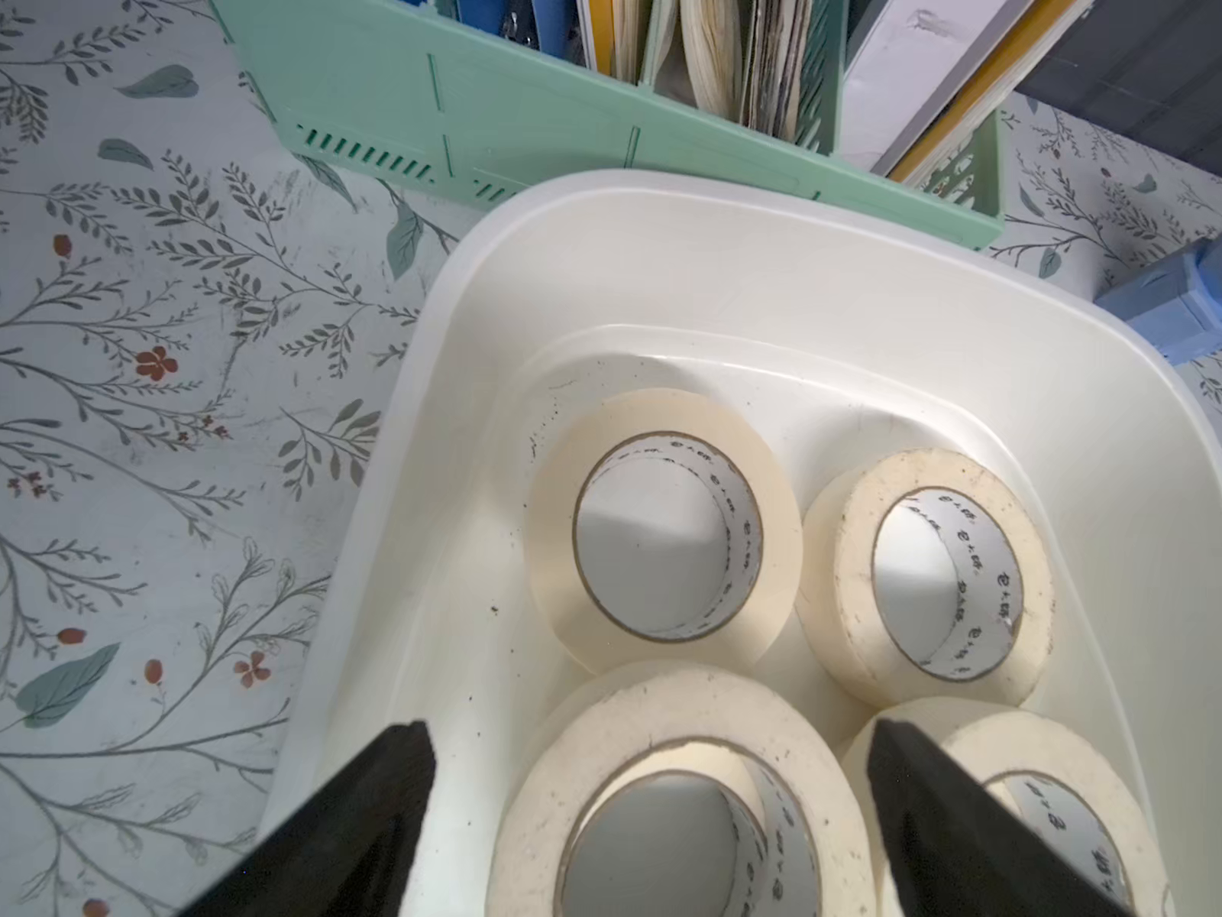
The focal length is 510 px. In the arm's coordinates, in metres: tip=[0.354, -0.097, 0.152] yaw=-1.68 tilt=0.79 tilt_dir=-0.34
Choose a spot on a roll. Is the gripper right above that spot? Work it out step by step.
Roll: pixel (673, 707)
Where the gripper would land: (596, 699)
Offset right in the image ≈ 0.023 m
Offset up in the image ≈ -0.002 m
Image right, in the arm's axes = (cos(yaw), sin(yaw)) = (cos(-1.68), sin(-1.68)) = (-0.109, -0.994)
Image up, in the arm's axes = (-sin(yaw), cos(yaw)) = (0.994, -0.109)
Move = offset right × image right + offset up × image up = 0.023 × (-0.109, -0.994) + (-0.002) × (0.994, -0.109) = (-0.004, -0.023) m
New position = tip + move = (0.354, -0.097) + (-0.004, -0.023) = (0.350, -0.120) m
Distance to move = √((-0.004)² + (-0.023)²) = 0.023 m
Lined up (within 0.02 m)? 0.023 ≥ 0.02, so no
